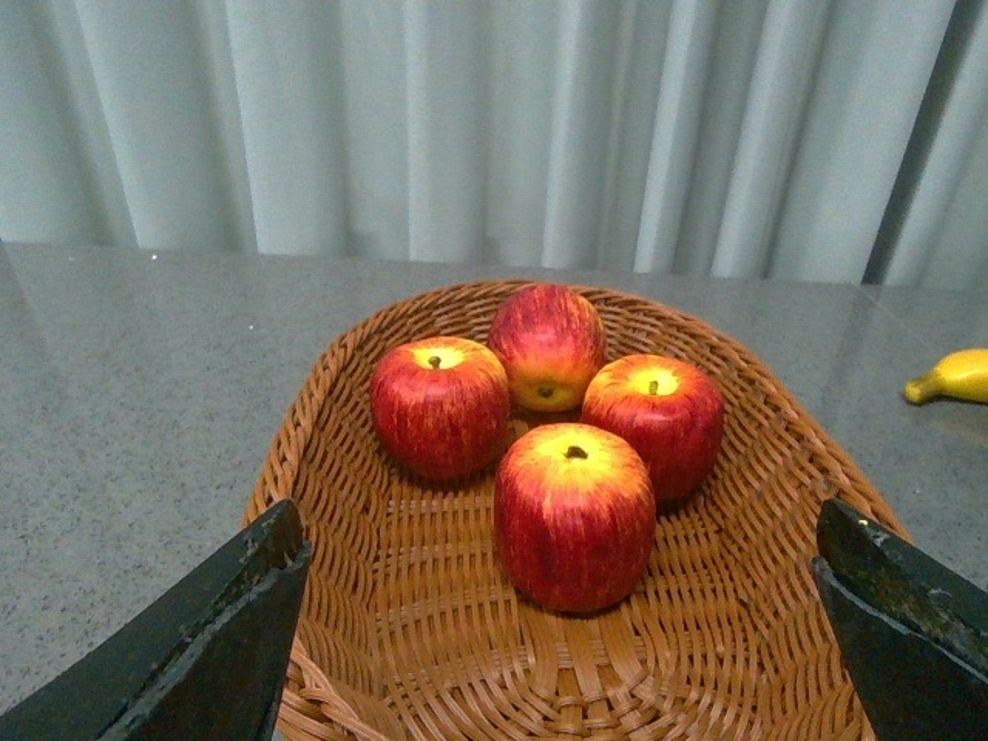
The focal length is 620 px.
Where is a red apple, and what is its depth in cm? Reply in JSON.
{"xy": [659, 402], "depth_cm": 28.1}
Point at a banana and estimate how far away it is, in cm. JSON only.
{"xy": [959, 377], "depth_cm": 42.5}
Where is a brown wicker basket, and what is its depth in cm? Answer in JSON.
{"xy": [420, 644], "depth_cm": 23.8}
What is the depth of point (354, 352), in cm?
34.2
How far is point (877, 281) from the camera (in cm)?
65.5
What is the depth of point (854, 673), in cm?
8.9
